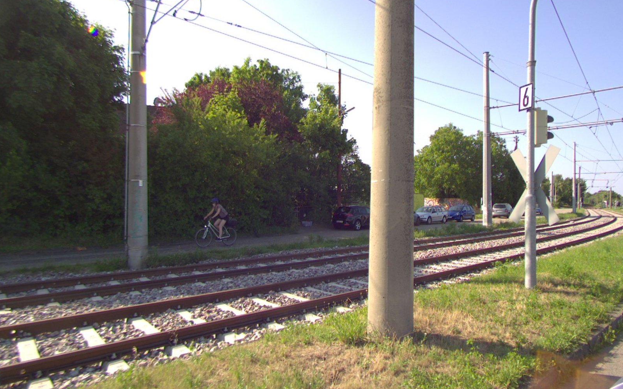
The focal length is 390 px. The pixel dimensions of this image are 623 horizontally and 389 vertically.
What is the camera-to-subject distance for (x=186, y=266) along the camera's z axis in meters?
9.64

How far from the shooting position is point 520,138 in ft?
199

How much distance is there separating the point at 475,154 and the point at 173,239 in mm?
53029

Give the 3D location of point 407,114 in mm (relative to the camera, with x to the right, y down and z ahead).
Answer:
(959, -775, 3889)

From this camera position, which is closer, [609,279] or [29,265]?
[609,279]

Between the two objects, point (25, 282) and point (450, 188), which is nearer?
point (25, 282)

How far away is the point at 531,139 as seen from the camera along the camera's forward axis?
6302 mm

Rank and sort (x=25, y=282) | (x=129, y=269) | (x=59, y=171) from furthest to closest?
1. (x=59, y=171)
2. (x=129, y=269)
3. (x=25, y=282)

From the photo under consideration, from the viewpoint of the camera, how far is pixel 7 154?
1287cm

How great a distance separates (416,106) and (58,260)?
11345mm

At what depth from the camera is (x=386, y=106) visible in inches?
154

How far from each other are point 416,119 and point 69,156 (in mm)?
16643

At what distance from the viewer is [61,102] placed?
14.3 m

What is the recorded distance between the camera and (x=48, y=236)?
47.1ft

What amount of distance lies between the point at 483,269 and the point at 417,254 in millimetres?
2954

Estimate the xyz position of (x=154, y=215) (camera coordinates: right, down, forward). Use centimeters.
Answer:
(-661, 87, 1629)

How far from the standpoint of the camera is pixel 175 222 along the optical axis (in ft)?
55.9

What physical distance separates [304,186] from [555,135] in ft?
57.8

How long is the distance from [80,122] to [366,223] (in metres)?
15.7

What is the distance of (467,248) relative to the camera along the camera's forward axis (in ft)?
45.1

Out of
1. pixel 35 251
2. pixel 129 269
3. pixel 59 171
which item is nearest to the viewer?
pixel 129 269

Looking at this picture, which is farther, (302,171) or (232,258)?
(302,171)

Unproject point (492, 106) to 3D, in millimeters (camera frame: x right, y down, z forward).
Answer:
(11489, -5369, 24759)
